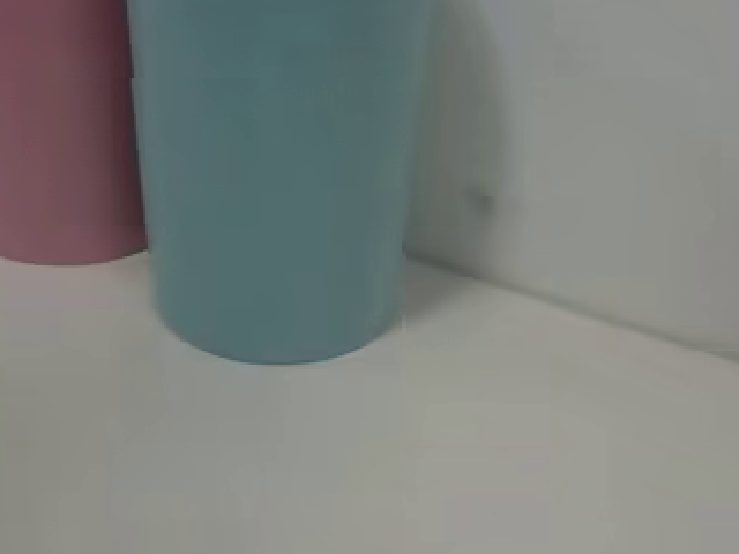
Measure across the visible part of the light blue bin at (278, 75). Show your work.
Real span ~ 14.2 cm
Edges: (137, 122), (414, 122)
Apparent span = 414 - 137 = 277 px
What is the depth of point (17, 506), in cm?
39.9
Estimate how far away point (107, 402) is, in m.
0.460
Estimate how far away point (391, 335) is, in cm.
52.9
